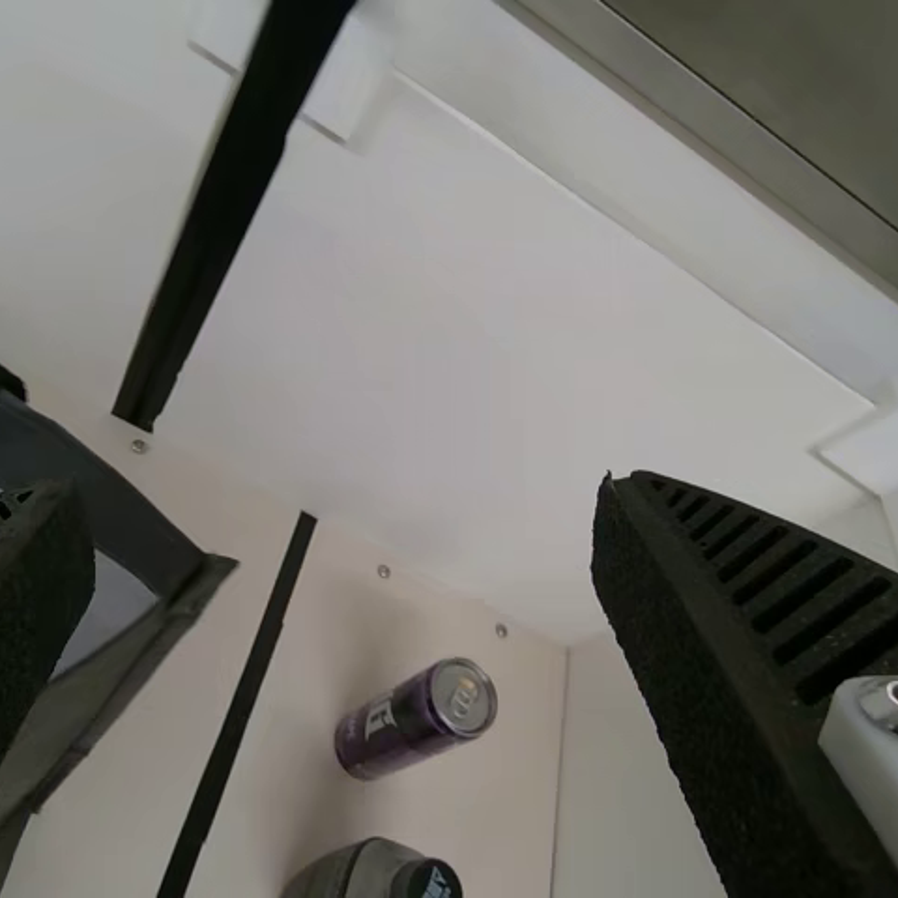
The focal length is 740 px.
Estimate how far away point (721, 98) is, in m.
0.519
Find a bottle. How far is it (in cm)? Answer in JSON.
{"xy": [376, 869], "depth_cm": 44.2}
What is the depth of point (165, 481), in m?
0.651
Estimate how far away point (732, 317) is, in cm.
46.3
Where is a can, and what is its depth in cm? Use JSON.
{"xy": [446, 706], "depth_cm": 50.0}
